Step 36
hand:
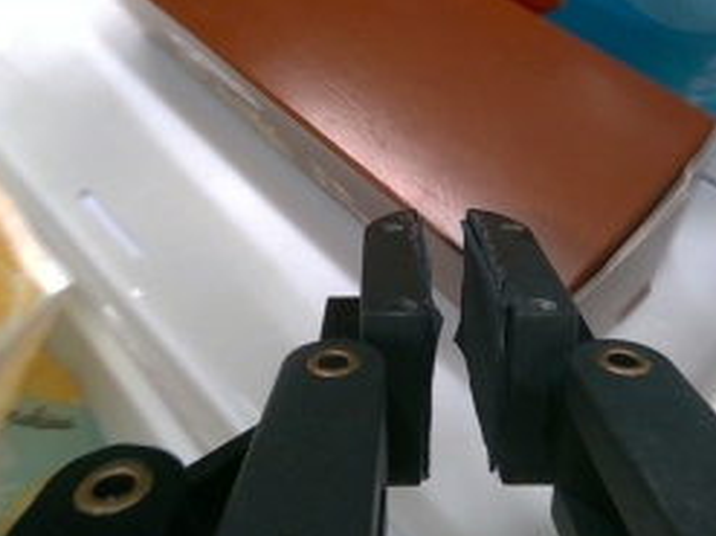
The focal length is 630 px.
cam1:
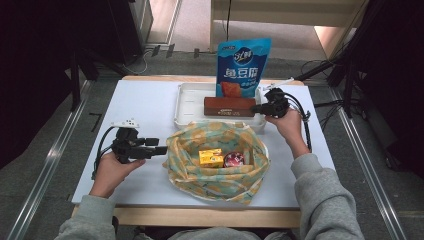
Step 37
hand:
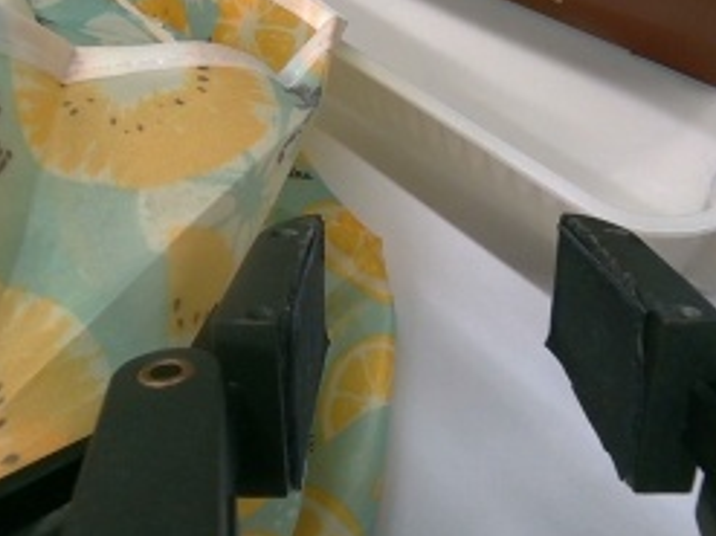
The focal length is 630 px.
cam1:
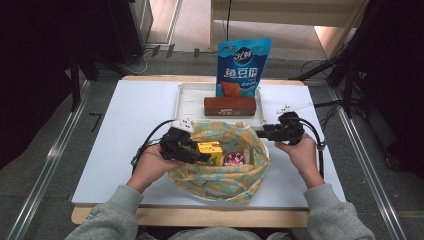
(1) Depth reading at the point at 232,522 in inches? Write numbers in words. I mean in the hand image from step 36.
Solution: Two inches.
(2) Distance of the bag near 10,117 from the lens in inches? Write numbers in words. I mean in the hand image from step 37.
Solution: Three inches.
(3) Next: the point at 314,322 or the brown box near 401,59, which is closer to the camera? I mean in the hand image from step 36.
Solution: The brown box near 401,59.
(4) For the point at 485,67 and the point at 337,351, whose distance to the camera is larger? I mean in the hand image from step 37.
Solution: The point at 485,67.
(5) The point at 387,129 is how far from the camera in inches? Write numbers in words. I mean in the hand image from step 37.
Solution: Seven inches.
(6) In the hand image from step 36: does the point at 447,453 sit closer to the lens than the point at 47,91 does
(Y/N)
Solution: Y.
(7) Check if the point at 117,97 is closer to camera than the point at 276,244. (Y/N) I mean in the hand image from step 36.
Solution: N.
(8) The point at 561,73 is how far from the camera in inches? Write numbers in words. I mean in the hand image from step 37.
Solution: Eight inches.
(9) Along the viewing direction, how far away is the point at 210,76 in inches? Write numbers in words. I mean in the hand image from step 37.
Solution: Four inches.
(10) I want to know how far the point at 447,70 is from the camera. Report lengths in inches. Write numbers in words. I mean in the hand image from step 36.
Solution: Five inches.
